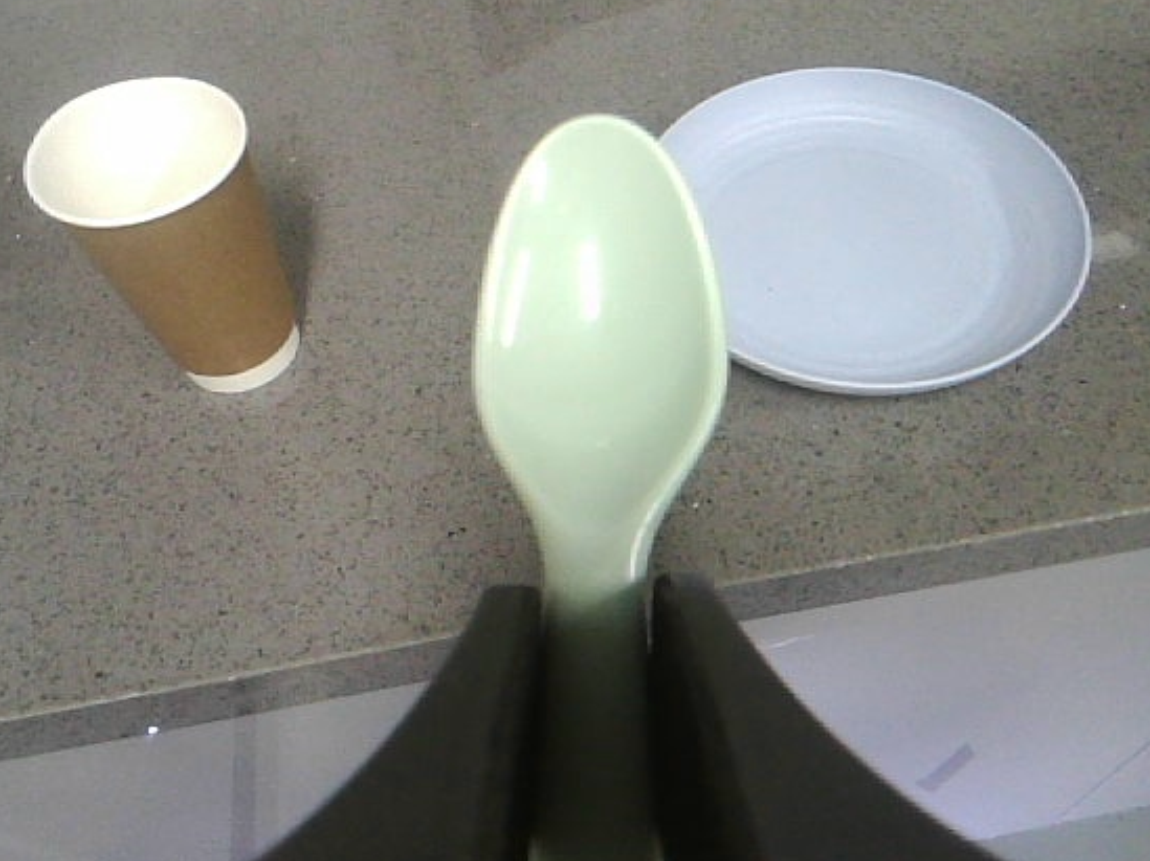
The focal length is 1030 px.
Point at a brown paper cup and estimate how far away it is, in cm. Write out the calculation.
Location: (137, 164)
Endpoints: (116, 288), (250, 170)
Apparent span = sqrt((250 - 116)**2 + (288 - 170)**2) = 179 px
Physical span ~ 7.6 cm
Distance from the camera = focal length * physical span / apparent span = 1030 * 7.6 / 179 = 43.7 cm
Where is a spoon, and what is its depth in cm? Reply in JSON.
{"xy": [602, 363], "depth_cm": 13.2}
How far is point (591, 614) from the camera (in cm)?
12.0
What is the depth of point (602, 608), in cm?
12.0
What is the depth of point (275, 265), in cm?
47.6
